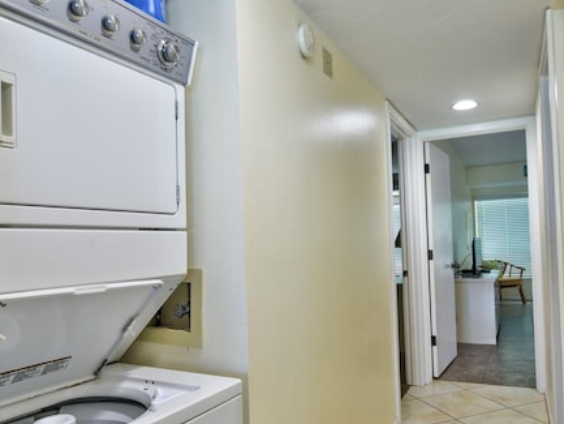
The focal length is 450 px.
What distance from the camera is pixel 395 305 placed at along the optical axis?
290 centimetres

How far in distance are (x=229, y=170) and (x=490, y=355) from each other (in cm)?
394

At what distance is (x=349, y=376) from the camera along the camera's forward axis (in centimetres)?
207

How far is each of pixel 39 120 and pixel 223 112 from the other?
21.2 inches

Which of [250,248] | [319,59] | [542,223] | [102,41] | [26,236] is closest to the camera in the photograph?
[26,236]

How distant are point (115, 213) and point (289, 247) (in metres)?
0.65

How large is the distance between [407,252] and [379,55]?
1.82 metres

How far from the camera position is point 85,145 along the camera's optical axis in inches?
43.2

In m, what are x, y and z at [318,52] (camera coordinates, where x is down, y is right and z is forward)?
(-0.68, 0.16, 1.94)

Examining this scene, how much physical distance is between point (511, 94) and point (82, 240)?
280 centimetres

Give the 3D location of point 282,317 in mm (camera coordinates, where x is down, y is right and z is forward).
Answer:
(363, 3, 1526)

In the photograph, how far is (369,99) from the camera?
2598 millimetres

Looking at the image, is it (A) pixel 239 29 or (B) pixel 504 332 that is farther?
(B) pixel 504 332

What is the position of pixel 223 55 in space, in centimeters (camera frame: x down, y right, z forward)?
(-48, -18, 142)

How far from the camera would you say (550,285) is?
2.28 metres

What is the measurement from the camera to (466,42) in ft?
6.93

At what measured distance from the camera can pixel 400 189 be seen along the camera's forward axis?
3.65 metres

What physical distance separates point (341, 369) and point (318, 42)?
1.44 metres

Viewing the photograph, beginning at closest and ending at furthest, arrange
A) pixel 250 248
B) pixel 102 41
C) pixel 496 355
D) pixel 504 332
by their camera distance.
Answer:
pixel 102 41 → pixel 250 248 → pixel 496 355 → pixel 504 332

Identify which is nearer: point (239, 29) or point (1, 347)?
point (1, 347)

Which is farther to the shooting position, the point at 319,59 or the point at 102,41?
the point at 319,59

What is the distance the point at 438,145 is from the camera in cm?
470

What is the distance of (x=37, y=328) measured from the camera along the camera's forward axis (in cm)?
108
